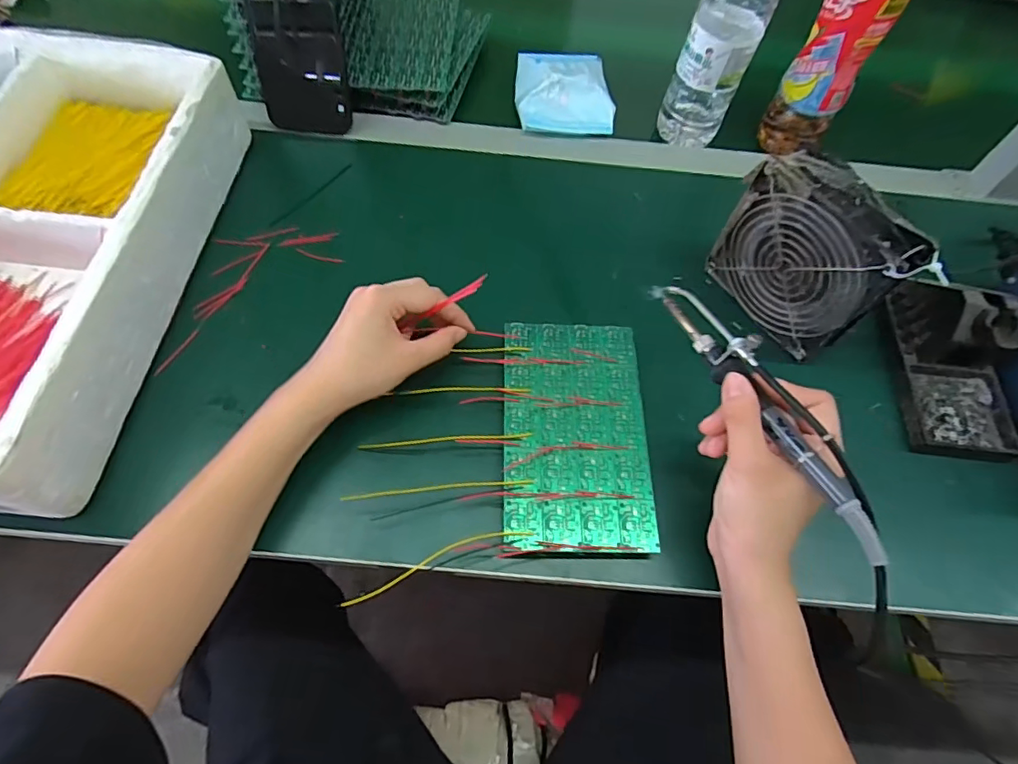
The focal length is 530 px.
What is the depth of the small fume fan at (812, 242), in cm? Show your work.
Opposite edges: (706, 260), (946, 279)
Real span across the view ≈ 18.2 cm
Apparent span = sqrt((946 - 706)^2 + (279 - 260)^2) = 241 px
Distance from the camera = focal length * real span / apparent span = 530 * 18.2 / 241 = 40.0 cm
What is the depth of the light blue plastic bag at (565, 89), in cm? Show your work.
Opposite edges: (514, 103), (614, 103)
Real span across the view ≈ 10.5 cm
Apparent span = 614 - 514 = 100 px
Distance from the camera = focal length * real span / apparent span = 530 * 10.5 / 100 = 55.6 cm
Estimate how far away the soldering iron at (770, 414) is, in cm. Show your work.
Opposite edges: (664, 287), (889, 563)
Real span across the view ≈ 21.2 cm
Apparent span = sqrt((889 - 664)^2 + (563 - 287)^2) = 356 px
Distance from the camera = focal length * real span / apparent span = 530 * 21.2 / 356 = 31.6 cm
